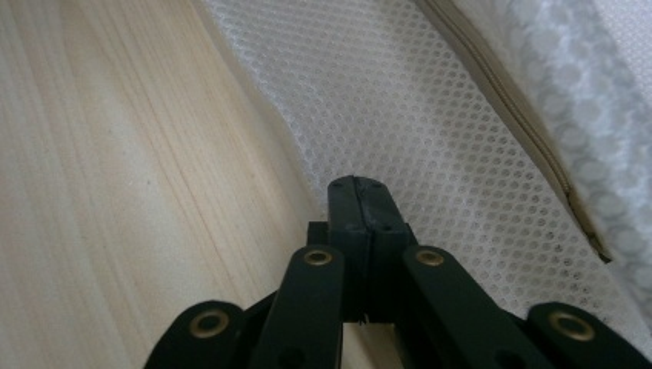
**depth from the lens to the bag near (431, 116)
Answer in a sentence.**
From where the picture was taken, the bag near (431, 116) is about 10.8 centimetres away.

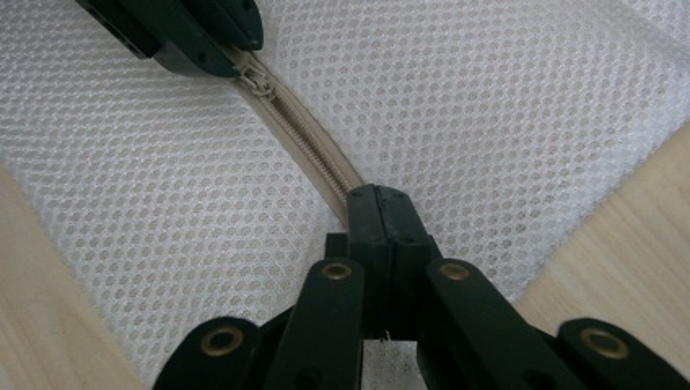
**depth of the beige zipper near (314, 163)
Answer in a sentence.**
From where the picture was taken, the beige zipper near (314, 163) is about 10.2 centimetres away.

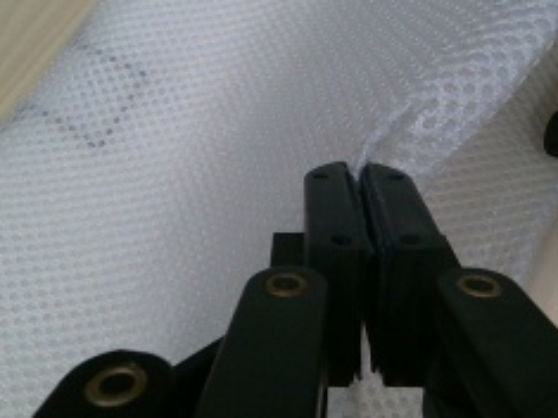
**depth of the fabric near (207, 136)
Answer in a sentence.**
From where the picture was taken, the fabric near (207, 136) is about 19.1 centimetres away.

